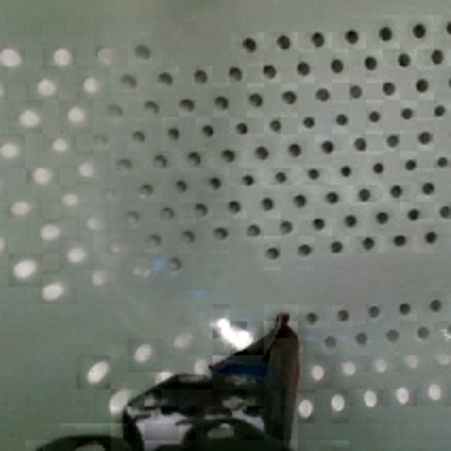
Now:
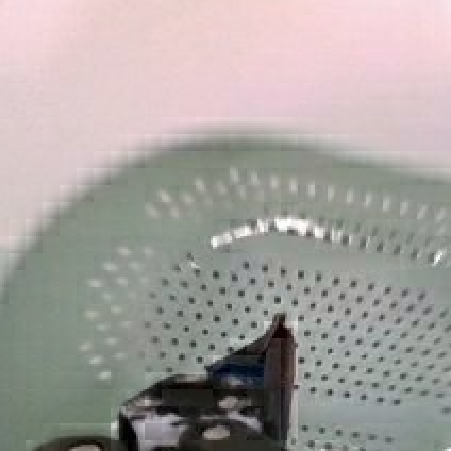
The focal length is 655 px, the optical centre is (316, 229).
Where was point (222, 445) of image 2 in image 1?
on the gripper
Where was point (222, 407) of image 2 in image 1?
on the gripper
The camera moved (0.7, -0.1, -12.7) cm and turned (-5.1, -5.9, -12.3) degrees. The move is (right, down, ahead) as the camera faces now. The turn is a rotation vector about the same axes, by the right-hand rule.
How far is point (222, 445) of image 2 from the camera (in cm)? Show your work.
Same point in image 1: it moves with the camera, so can't triangulate
Depth ≈ 9.9 cm
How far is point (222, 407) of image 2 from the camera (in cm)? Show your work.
Same point in image 1: it moves with the camera, so can't triangulate
Depth ≈ 11.3 cm
